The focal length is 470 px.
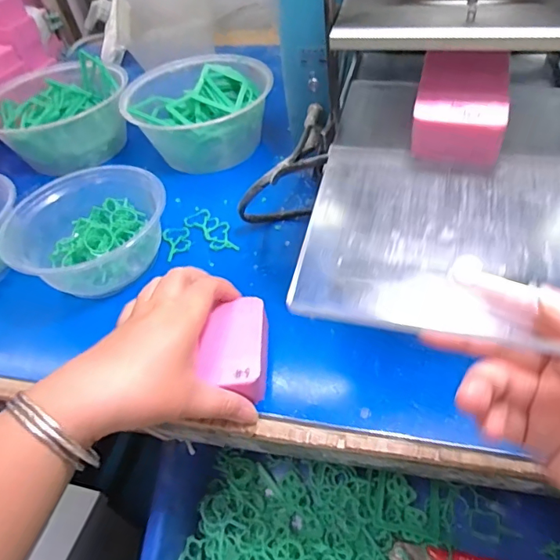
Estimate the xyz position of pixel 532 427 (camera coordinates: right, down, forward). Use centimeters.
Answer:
(11.7, 6.8, 21.8)

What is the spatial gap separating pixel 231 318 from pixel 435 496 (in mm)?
230

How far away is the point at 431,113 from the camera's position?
0.744 ft

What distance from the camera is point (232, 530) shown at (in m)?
0.41

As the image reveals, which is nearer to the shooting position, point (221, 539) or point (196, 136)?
point (221, 539)

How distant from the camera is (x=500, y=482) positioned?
1.032 ft

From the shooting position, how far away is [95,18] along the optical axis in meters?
0.79

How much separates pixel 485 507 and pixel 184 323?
29.2 centimetres

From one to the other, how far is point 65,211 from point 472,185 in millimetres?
375

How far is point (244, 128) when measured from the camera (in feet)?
1.64

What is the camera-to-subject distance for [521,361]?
21.6 centimetres

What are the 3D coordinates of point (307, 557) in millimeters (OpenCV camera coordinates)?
(23, 216, 392)

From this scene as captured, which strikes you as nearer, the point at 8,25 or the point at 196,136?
the point at 196,136

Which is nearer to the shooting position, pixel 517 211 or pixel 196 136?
pixel 517 211

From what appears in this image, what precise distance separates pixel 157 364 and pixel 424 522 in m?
0.26

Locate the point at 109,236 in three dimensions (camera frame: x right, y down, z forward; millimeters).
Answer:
(-151, -41, 428)

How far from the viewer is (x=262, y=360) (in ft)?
1.07

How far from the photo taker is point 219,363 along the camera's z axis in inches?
12.94

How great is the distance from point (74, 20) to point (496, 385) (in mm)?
935

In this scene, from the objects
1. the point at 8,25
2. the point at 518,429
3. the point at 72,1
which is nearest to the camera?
the point at 518,429

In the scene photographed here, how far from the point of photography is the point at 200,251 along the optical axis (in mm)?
444

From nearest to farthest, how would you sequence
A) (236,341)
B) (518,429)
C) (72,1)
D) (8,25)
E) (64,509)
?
1. (518,429)
2. (236,341)
3. (64,509)
4. (8,25)
5. (72,1)

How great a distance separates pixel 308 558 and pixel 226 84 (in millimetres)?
464
